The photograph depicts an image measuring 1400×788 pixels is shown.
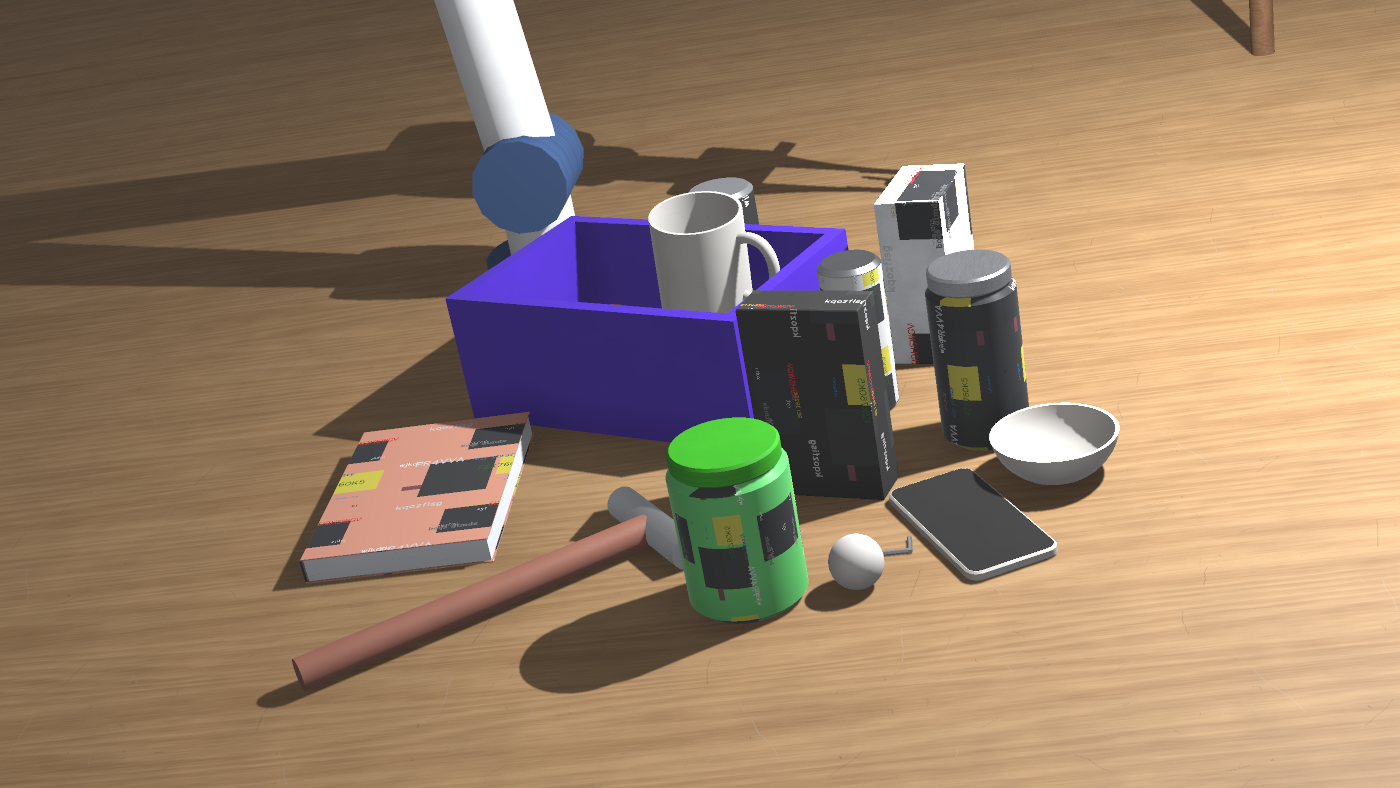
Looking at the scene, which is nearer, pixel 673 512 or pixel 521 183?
pixel 673 512

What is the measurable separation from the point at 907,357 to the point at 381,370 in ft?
1.76

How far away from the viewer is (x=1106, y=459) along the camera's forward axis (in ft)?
4.58

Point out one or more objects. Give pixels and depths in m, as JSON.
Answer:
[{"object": "ball", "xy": [856, 561], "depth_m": 1.298}, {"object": "hammer", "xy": [498, 590], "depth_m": 1.366}]

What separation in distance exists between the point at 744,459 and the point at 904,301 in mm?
412

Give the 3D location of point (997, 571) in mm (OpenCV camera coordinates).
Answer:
(209, 125, 1304)

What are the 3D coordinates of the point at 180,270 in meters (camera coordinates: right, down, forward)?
(-0.626, -0.149, 2.237)

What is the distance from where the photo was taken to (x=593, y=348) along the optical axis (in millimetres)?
1585

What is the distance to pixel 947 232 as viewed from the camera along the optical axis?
1594 mm

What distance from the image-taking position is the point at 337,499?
1546mm

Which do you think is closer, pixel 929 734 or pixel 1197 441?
pixel 929 734

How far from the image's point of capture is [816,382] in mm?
1408

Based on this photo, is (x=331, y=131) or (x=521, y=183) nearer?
(x=521, y=183)

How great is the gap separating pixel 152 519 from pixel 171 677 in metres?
0.28

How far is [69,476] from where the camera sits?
5.696ft

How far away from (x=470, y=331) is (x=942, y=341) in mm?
444

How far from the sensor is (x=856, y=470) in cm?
143.0

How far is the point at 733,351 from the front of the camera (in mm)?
1506
